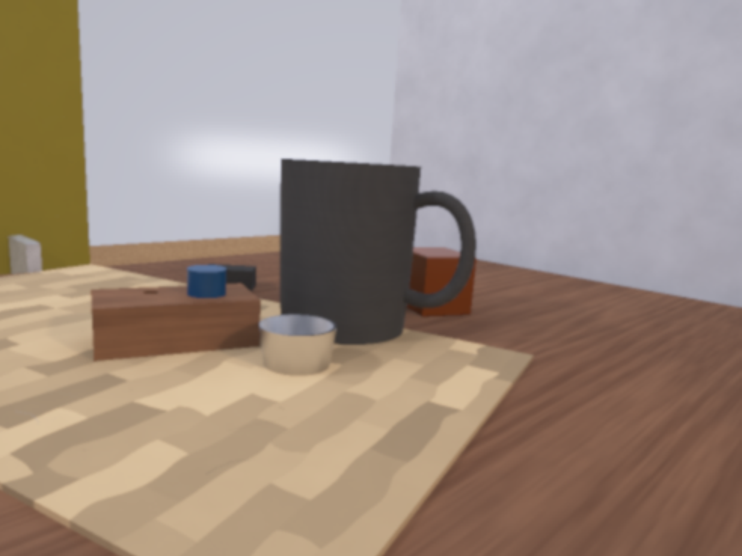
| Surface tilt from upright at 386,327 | 3° |
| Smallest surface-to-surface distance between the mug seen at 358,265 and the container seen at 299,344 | 0.8 inches |
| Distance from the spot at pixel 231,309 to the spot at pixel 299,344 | 2.4 inches |
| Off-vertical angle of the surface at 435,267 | 1° |
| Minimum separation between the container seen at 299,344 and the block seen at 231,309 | 0.6 inches |
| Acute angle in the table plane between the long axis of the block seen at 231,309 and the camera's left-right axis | 27° |
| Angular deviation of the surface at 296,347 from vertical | 6° |
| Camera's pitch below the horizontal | 11° |
